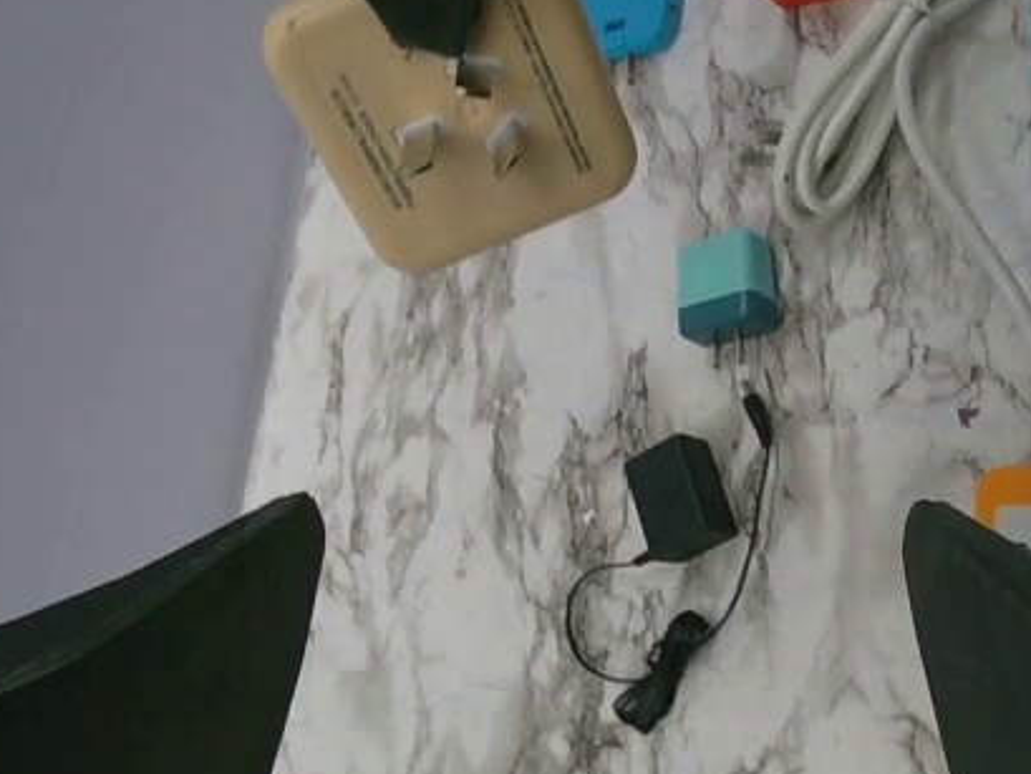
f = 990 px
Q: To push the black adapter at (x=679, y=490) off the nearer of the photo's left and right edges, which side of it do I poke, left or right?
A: Left
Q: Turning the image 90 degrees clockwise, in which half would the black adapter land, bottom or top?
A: Bottom
